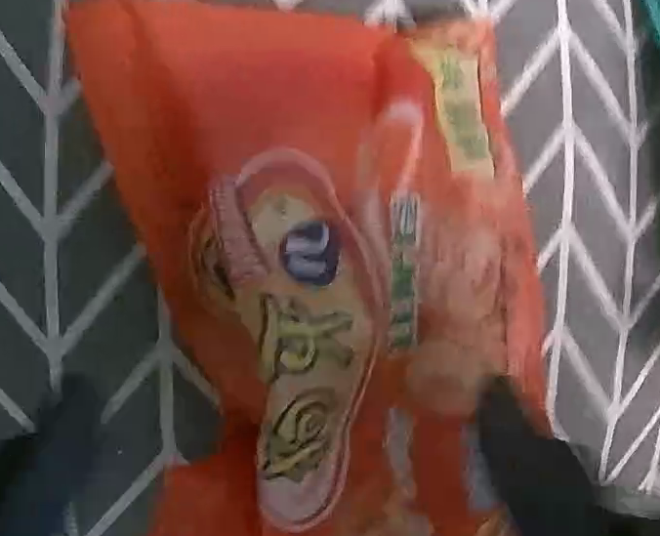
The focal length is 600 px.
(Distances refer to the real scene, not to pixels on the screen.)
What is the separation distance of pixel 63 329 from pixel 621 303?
5.78 inches

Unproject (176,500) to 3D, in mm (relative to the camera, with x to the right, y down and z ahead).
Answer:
(-35, 56, 132)

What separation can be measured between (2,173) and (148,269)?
39 millimetres

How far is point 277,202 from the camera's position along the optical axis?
0.12 metres

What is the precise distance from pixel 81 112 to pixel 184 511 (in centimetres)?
9.5

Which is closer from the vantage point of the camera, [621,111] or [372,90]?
[372,90]

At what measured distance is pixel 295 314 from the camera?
4.78 inches

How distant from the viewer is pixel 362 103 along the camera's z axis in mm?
121

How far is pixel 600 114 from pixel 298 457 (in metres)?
0.12

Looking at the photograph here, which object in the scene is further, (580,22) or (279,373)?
(580,22)

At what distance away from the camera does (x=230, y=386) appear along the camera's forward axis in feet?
0.42

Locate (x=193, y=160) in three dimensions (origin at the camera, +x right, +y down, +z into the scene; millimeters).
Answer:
(-28, -22, 118)

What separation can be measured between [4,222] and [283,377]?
69mm

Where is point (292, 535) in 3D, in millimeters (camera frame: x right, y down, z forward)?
(-8, 61, 126)

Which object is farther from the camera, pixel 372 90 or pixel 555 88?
pixel 555 88

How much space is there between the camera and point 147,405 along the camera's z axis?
129mm

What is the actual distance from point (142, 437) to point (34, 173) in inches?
2.53

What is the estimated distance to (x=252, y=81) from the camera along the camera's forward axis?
11.7 cm

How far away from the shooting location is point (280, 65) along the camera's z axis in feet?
0.39

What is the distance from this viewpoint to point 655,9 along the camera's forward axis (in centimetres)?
14.8

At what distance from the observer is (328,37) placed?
0.12 metres
